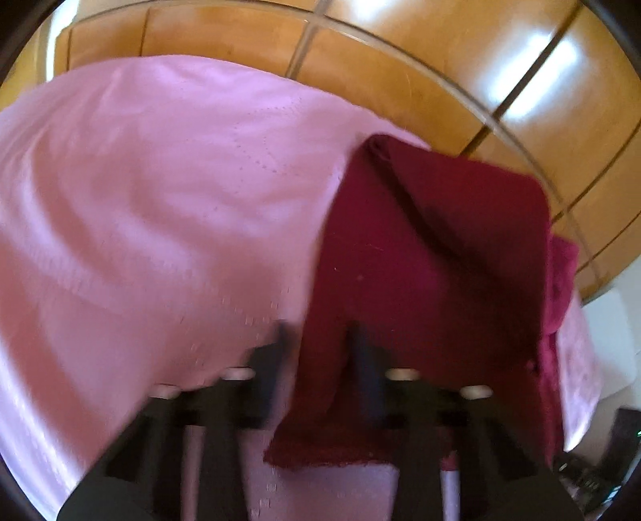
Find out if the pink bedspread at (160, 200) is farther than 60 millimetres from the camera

Yep

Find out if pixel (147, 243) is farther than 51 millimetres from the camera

Yep

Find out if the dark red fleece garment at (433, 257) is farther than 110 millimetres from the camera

Yep

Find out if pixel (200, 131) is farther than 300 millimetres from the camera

Nope

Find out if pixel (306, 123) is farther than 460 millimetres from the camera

Nope

